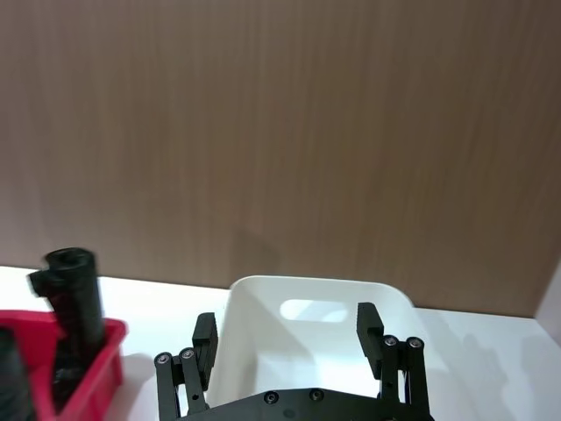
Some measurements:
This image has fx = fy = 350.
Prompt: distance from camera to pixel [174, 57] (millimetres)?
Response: 427 millimetres

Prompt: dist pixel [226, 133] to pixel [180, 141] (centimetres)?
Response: 6.6 centimetres

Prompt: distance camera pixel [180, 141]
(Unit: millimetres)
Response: 470 millimetres

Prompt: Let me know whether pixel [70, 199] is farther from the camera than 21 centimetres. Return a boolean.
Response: True

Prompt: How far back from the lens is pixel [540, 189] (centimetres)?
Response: 46.1 centimetres

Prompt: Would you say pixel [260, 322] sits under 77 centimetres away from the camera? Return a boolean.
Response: True

